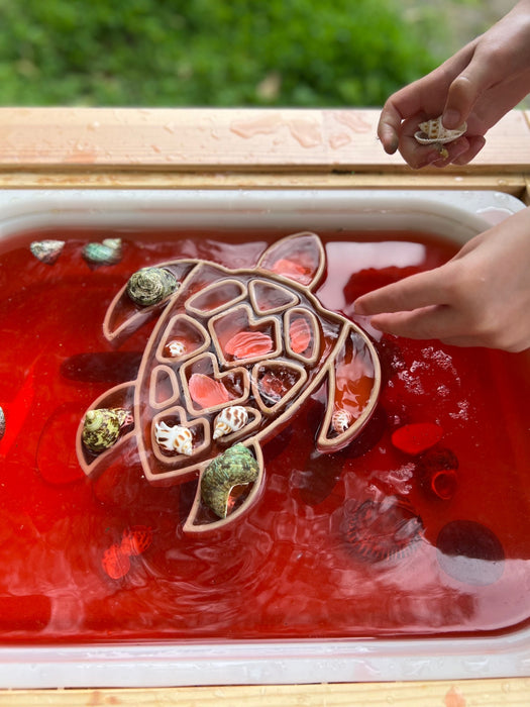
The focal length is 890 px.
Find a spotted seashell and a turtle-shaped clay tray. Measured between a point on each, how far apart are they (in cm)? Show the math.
Spotted seashell: pixel (227, 478), depth: about 58.0 cm
Turtle-shaped clay tray: pixel (228, 375), depth: about 62.9 cm
Gap in the image plane: about 6.6 cm
Depth gap = 62.9 - 58.0 = 4.9 cm
Distance = sqrt(gap in the image plane^2 + depth gap^2) = sqrt(6.6^2 + 4.9^2) = 8.2 cm
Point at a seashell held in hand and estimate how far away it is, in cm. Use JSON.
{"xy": [437, 132], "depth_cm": 62.3}
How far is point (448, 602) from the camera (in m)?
0.60
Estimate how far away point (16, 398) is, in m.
0.65
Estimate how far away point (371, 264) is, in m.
0.71
